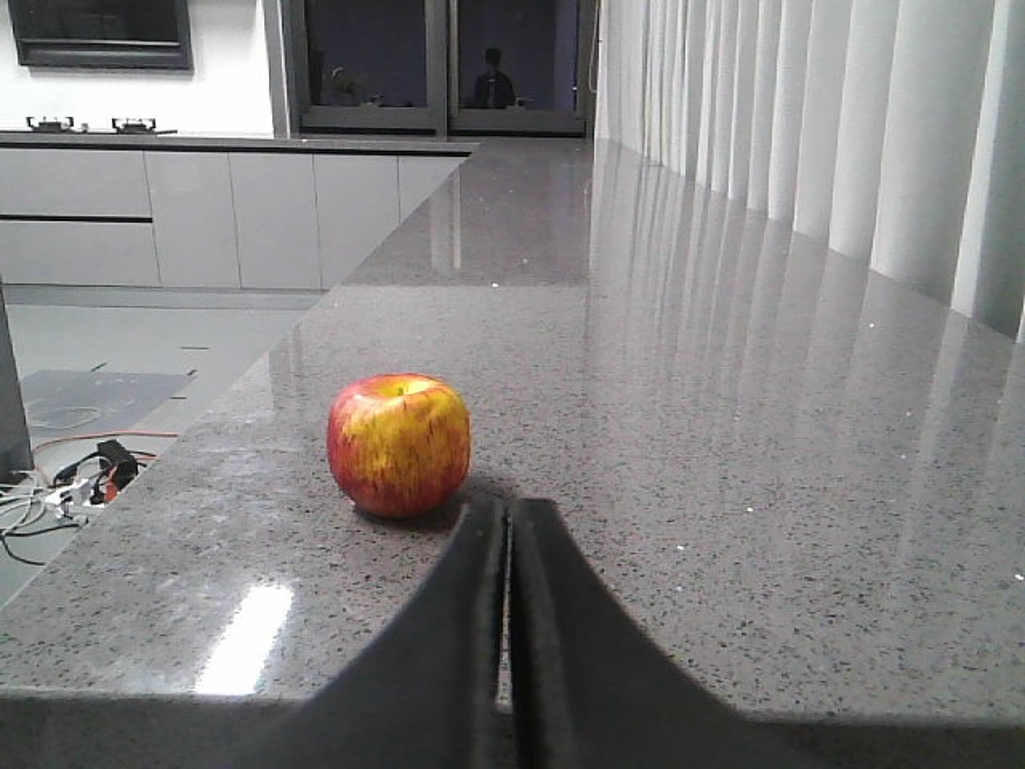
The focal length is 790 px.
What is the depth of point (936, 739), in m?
0.277
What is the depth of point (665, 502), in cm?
42.3
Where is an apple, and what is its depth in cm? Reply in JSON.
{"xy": [396, 425], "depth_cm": 37.6}
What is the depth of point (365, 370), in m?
0.624
